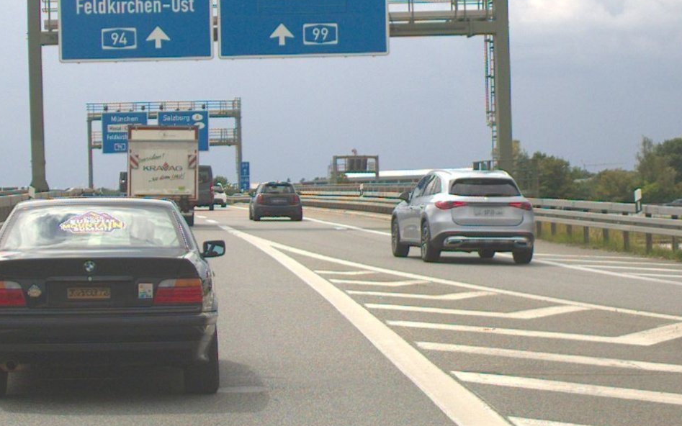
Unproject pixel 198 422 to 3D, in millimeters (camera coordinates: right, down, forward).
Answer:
(-881, 1288, 15240)

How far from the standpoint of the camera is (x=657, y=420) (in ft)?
49.8

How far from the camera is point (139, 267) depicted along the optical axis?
1494cm

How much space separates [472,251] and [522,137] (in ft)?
116

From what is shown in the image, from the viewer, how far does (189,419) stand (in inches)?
605

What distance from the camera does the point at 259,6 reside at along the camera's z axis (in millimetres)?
76241

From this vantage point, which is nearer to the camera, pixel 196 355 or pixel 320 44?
pixel 196 355

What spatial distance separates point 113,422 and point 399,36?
61.9 metres

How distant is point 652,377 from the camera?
18.5 m

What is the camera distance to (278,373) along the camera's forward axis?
18936 mm

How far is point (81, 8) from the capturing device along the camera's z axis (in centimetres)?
7579

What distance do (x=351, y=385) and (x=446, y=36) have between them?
59.9 m

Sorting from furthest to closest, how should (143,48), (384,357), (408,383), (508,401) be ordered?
(143,48) > (384,357) > (408,383) > (508,401)

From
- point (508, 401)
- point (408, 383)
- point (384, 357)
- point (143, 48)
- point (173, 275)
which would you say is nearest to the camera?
point (173, 275)

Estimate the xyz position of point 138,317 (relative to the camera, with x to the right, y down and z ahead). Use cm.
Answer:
(-122, 62, 1478)

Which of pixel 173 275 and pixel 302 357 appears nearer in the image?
pixel 173 275

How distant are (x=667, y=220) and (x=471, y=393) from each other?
106 ft

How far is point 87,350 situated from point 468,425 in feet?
7.71

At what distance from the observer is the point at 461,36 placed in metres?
77.2

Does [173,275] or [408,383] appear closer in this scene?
[173,275]

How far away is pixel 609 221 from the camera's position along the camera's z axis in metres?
54.3

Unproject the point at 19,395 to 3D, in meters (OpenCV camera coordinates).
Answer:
(-2.08, 1.17, 15.89)

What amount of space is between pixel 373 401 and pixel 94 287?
2.48 m
